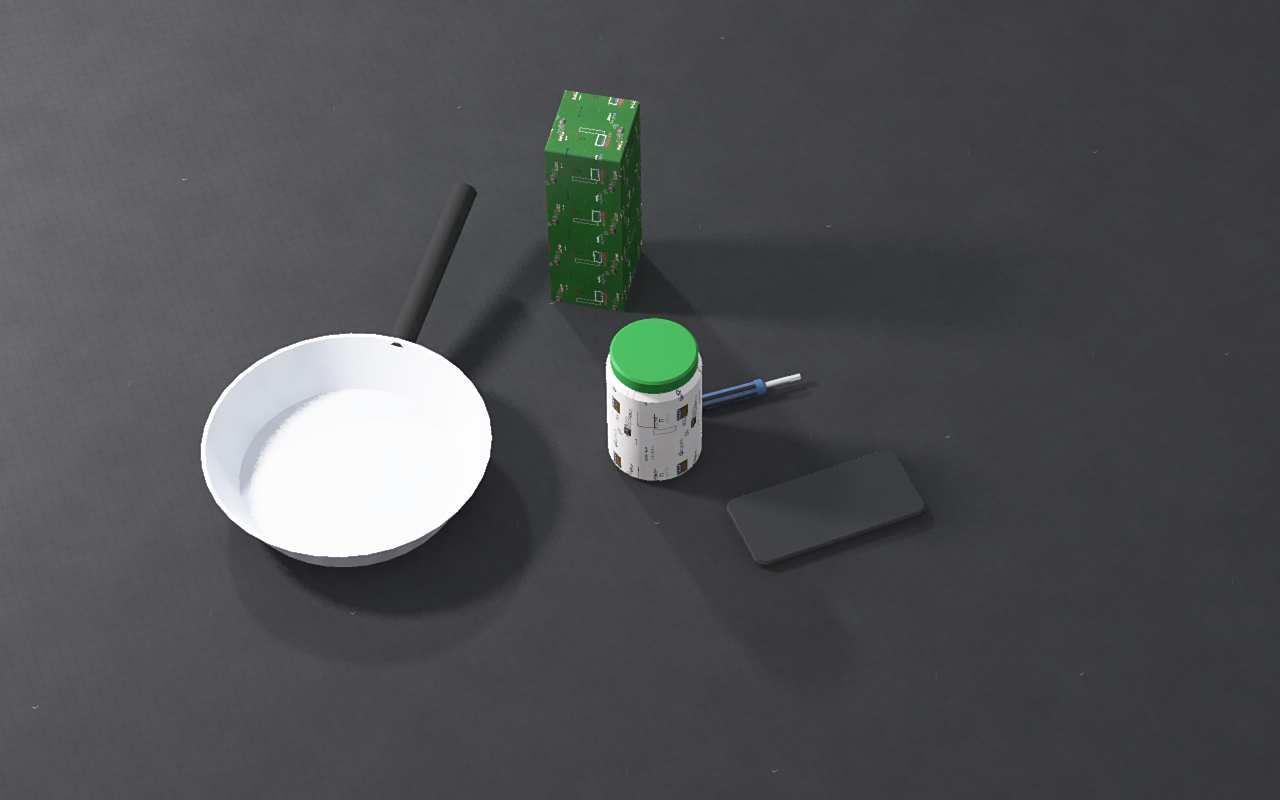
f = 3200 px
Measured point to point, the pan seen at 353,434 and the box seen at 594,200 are 0.28m apart.
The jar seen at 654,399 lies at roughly 2.59m from the camera.
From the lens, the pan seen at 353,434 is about 2.71m away.
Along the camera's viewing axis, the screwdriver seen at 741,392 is 2.72m out.
